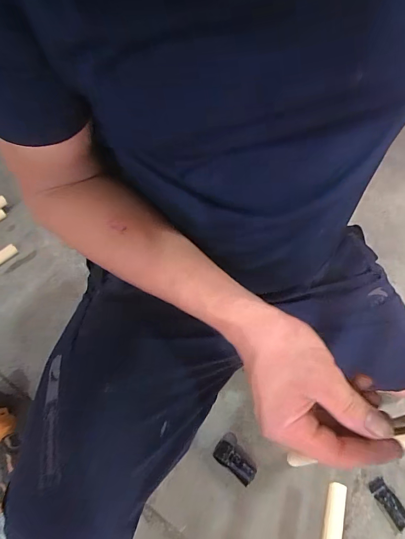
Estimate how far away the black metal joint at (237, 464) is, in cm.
65.4
